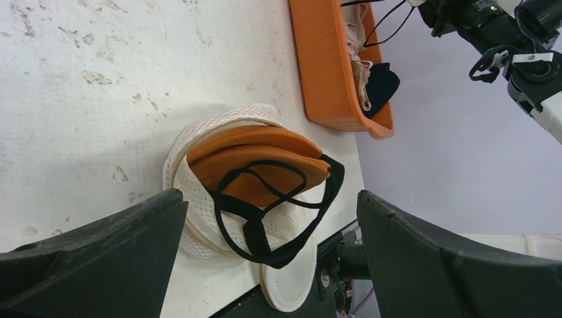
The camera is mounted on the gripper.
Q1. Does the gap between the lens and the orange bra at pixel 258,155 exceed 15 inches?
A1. no

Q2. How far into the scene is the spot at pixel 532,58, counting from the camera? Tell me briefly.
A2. About 14.8 inches.

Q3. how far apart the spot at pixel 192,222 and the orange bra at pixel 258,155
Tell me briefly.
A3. roughly 2.8 inches

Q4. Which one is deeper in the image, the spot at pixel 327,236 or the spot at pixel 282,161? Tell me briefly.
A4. Probably the spot at pixel 327,236.

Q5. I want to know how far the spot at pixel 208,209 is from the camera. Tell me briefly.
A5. Roughly 9.1 inches from the viewpoint.

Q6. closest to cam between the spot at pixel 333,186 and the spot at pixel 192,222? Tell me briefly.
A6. That would be the spot at pixel 192,222.

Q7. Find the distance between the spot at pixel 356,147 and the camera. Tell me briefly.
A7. About 29.7 inches from the camera.

